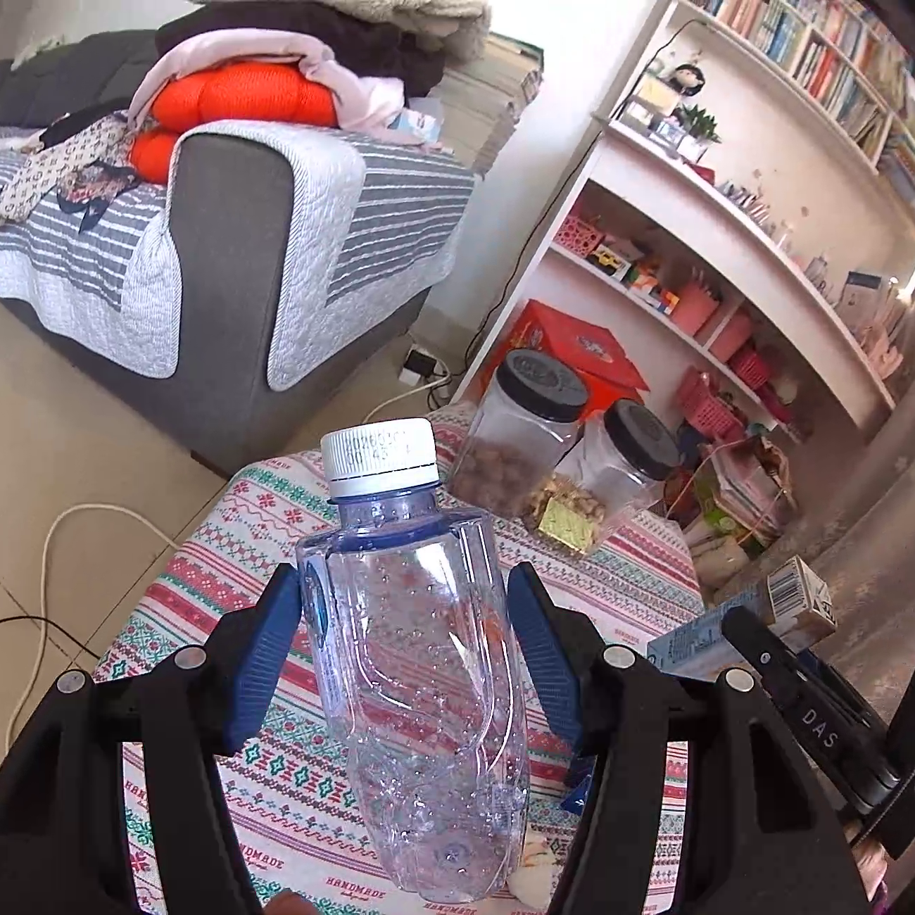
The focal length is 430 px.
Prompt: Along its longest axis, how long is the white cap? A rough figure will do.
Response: 3 cm

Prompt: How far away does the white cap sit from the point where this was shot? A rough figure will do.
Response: 11 cm

